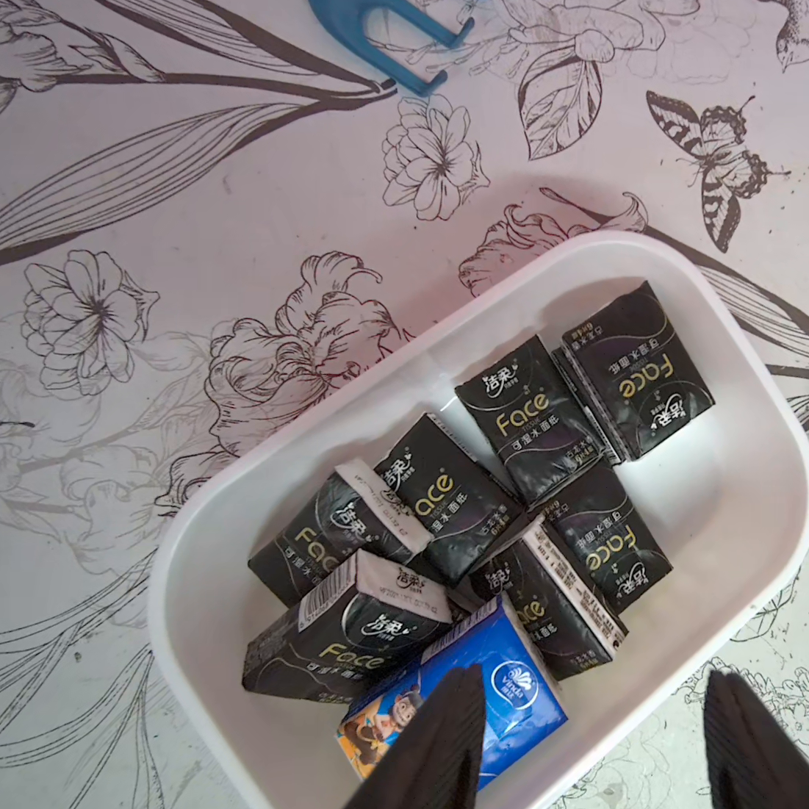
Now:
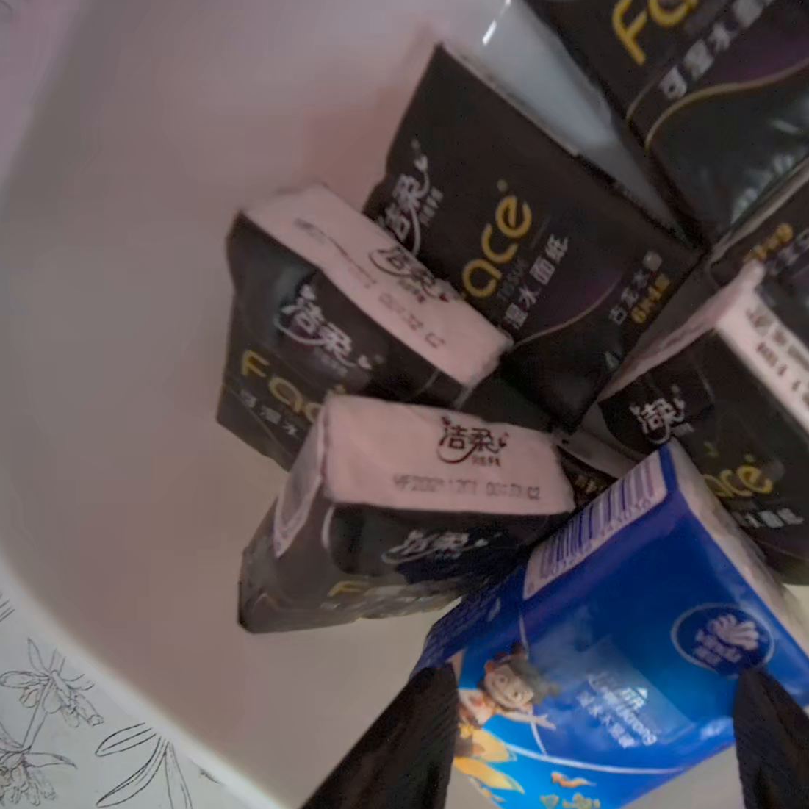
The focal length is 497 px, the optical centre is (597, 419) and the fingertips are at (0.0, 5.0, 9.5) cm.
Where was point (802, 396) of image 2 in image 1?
[554, 569]
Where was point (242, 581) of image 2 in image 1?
[248, 659]
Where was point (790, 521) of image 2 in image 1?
[552, 630]
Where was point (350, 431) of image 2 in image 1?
[365, 564]
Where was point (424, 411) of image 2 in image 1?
[392, 563]
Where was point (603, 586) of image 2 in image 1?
[463, 651]
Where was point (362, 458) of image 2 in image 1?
[369, 577]
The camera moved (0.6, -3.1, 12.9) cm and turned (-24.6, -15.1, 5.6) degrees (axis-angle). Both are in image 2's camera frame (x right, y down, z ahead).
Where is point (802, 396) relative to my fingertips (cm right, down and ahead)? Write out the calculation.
Match in image 1: (554, 569)
Lens distortion: small
Corrected for the turn = (554, 569) rotated by (24.6, 15.1, -5.6) degrees = (691, 347)
Parallax in x = 691 − 802 = -111 px
Pixels from centre = 691 − 597 = 94 px
Depth = (focal length × move right − pixels from centre × move ahead) / parallax = (497 × 0.6 − 94 × 12.9) / (-111) = (298.2 − 1212.6) / (-111) = -914.4 / (-111) = 8.2 cm
Right of the camera = (x − centre x) × depth / focal length = (802 − 597) × 8.2 / 497 = 3.4 cm
Down from the camera = (y − centre y) × depth / focal length = (396 − 419) × 8.2 / 497 = -0.4 cm
From the fingertips = (right, down, depth) − fingertips = (3.4, -0.4, 8.2) − (0.0, 5.0, 9.5) = (3.4, -5.4, -1.3) cm
If I closed now, would that point be between the fingertips? no
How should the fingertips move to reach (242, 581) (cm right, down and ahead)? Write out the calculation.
Match in image 1: (248, 659)
Lens distortion: small
Corrected for the turn = (248, 659) rotated by (24.6, 15.1, -5.6) degrees = (450, 435)
Parallax in x = 450 − 242 = 208 px
Pixels from centre = 450 − 597 = -147 px
Depth = (focal length × move right − pixels from centre × move ahead) / parallax = (497 × 0.6 − (-147) × 12.9) / 208 = (298.2 − (-1896.3)) / 208 = 2194.5 / 208 = 10.6 cm
Right of the camera ≈ -7.6 cm
Down from the camera ≈ 3.3 cm
From the fingertips = (right, down, depth) − fingertips = (-7.6, 3.3, 10.6) − (0.0, 5.0, 9.5) = (-7.6, -1.7, 1.1) cm
If I closed now, would that point be between the fingertips? no
